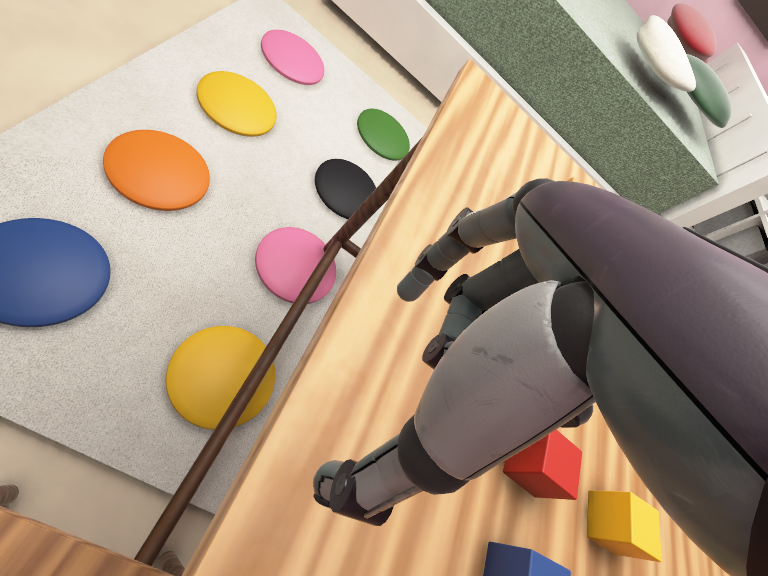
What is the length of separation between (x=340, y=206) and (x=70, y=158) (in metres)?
0.780

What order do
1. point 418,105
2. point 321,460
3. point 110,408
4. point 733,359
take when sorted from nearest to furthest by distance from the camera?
point 733,359, point 321,460, point 110,408, point 418,105

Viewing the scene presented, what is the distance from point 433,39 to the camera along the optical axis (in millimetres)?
1846

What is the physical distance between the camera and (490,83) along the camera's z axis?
2.566ft

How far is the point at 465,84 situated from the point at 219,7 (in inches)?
53.43

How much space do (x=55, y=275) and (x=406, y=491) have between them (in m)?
1.094

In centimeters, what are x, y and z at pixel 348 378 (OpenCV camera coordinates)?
(-3.5, 8.8, 37.9)

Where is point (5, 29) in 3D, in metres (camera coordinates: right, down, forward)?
(-1.055, -0.720, 1.083)

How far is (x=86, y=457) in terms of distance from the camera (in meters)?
0.844

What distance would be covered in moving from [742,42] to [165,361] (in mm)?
3944

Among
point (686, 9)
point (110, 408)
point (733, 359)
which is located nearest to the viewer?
point (733, 359)

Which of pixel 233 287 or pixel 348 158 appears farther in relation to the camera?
pixel 348 158

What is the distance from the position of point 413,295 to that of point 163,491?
3.199 ft

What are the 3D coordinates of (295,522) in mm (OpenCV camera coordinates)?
(-70, 186, 309)

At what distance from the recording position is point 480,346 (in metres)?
0.087

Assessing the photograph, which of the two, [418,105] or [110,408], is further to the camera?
[418,105]

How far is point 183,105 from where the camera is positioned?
126.8cm

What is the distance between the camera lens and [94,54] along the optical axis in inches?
46.96

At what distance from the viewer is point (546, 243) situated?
0.096 meters

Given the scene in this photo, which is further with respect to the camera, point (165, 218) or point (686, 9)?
point (686, 9)

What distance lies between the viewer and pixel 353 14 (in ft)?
6.182

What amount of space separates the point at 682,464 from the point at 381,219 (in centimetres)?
45.7

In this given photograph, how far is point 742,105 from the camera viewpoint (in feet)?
7.039
